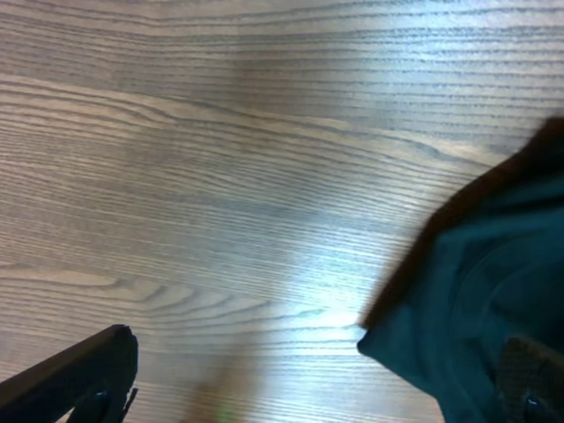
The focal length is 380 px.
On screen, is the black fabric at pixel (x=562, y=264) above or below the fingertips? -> In the image, the black fabric at pixel (x=562, y=264) is above the fingertips.
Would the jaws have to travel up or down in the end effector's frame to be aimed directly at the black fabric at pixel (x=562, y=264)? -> Move down.
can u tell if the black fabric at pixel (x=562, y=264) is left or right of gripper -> Right, I think.
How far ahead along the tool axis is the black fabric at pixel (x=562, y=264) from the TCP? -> Approximately 6.5 in.
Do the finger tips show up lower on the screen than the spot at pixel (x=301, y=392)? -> No.
